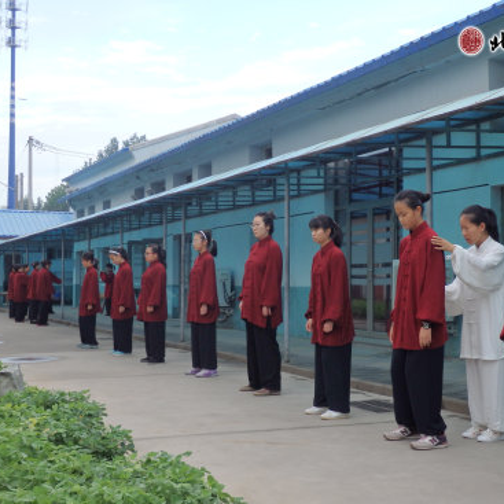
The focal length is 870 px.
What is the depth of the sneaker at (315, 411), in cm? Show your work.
Edge pixels: (304, 409), (326, 411)
True size parallel to the image plane ~ 17.6 cm
Size in the image = sqrt((326 - 304)**2 + (411 - 409)**2) = 22 px
Depth = focal length * true size / size in the image = 870 * 17.6 / 22 = 696.0 cm
